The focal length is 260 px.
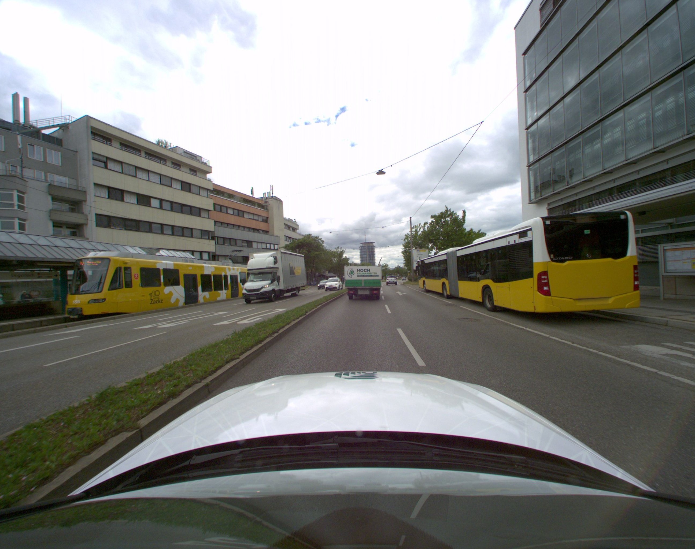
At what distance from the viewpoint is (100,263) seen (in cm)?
1379

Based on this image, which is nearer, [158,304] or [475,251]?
[475,251]

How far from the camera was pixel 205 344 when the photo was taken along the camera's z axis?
612 centimetres

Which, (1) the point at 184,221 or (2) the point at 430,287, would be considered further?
(1) the point at 184,221

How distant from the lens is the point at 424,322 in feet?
27.5

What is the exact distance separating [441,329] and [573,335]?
294cm

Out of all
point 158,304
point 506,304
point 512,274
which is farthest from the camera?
point 158,304

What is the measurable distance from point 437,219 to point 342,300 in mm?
14275

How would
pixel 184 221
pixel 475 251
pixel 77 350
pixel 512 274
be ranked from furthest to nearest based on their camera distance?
pixel 184 221
pixel 475 251
pixel 512 274
pixel 77 350

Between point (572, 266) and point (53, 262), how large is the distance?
896 inches

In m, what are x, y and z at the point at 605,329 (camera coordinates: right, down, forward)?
(6.20, 1.38, 6.37)

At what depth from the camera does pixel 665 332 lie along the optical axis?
234 inches

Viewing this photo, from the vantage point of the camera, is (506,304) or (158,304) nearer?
(506,304)

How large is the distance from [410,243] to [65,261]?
39995 millimetres

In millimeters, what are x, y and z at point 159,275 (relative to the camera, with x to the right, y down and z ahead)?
(-14163, 174, 19074)

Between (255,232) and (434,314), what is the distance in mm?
62555

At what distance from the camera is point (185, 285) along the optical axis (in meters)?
19.0

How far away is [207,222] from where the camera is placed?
47.0m

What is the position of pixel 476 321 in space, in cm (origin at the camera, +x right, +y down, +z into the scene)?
(400, 154, 838)

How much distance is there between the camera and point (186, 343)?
20.7 feet

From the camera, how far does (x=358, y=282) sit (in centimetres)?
1492

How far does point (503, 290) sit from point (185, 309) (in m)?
18.2

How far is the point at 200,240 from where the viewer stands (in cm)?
4563
